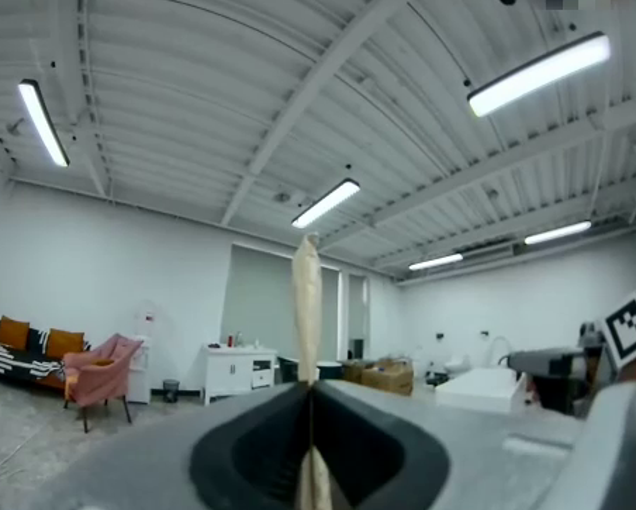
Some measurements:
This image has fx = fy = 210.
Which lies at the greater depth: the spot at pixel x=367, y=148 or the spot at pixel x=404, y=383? The spot at pixel x=404, y=383.
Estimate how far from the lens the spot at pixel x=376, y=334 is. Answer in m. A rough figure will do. 4.8 m.
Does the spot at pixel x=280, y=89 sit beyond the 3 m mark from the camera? No.
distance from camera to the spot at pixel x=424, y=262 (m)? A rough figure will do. 4.4 m.
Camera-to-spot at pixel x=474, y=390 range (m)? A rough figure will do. 1.5 m.
